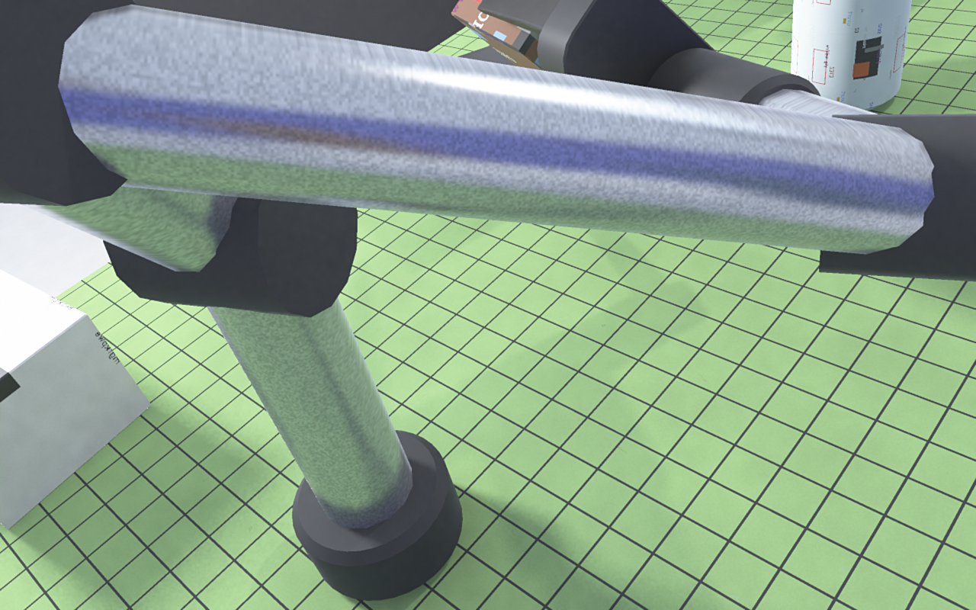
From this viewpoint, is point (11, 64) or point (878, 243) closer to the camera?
point (11, 64)

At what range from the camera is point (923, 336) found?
15.37 inches

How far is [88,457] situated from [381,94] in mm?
344

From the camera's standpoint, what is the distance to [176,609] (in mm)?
362

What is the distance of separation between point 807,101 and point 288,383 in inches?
8.24

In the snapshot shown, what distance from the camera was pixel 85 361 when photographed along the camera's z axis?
16.77 inches

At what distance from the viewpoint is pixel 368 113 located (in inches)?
7.26

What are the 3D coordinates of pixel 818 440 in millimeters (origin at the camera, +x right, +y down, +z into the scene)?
(144, 59, 360)

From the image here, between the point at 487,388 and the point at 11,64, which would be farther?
the point at 487,388

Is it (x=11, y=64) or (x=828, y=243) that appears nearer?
(x=11, y=64)

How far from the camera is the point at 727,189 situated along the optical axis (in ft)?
0.719

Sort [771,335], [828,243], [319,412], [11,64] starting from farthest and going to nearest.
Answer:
[771,335]
[319,412]
[828,243]
[11,64]

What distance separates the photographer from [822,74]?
20.57 inches

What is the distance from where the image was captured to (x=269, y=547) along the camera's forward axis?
377 millimetres

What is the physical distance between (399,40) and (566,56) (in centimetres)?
175.1

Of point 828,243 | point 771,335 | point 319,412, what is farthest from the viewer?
point 771,335

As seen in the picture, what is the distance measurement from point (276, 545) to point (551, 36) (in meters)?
0.258

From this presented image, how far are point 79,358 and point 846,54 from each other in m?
0.472

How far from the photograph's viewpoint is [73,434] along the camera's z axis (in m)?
0.431

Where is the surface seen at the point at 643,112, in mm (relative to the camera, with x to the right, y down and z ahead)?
(40, -49, 211)

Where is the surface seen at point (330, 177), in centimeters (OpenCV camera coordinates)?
(-3.6, -2.9, 18.9)

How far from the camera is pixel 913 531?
1.052 ft

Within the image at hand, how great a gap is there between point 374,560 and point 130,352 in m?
0.262
